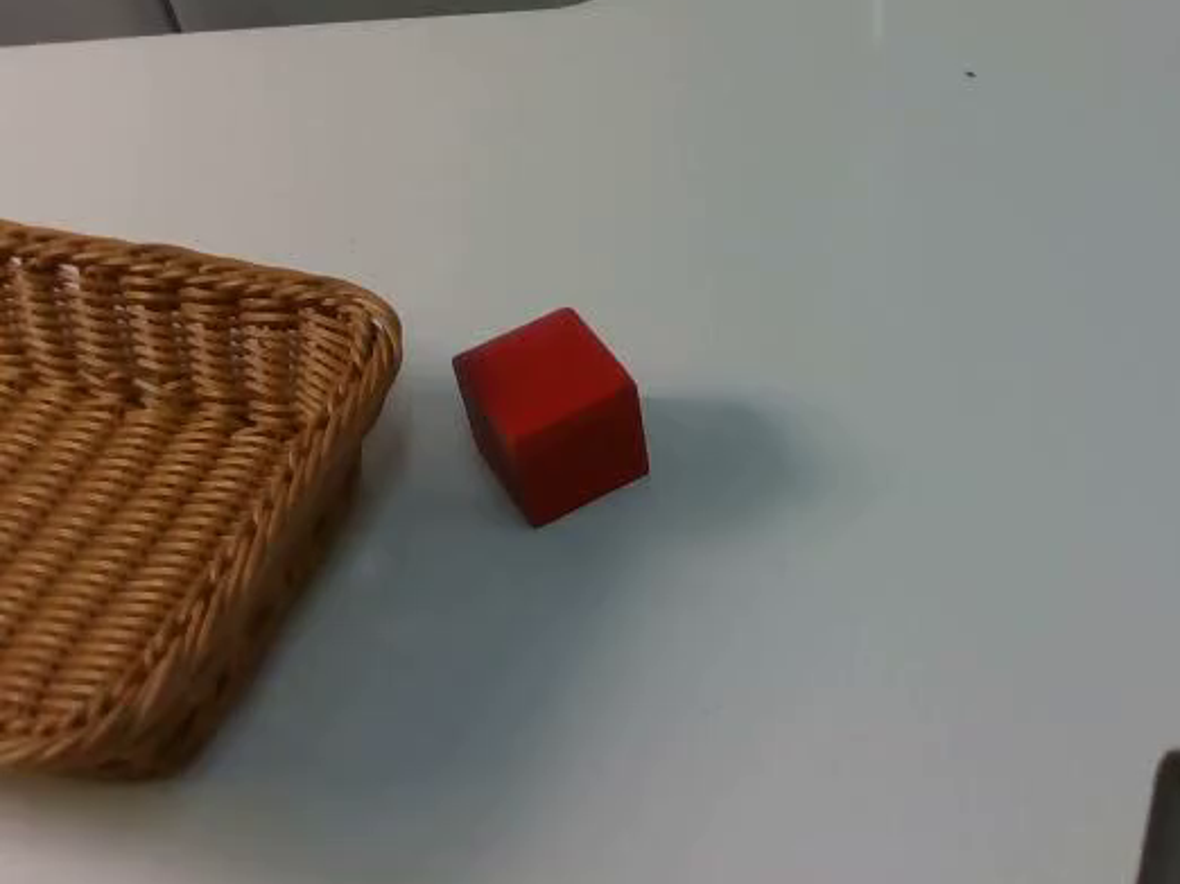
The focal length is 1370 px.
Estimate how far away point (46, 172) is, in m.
0.67
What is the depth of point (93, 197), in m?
0.65
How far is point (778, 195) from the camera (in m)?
0.62
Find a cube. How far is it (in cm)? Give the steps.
Pixel: (550, 410)
Edge pixels: (514, 327), (597, 498)
Apparent span = sqrt((597 - 514)**2 + (498 - 327)**2) = 190 px
Physical span ~ 6.9 cm
Distance = focal length * physical span / apparent span = 1370 * 6.9 / 190 = 49.8 cm
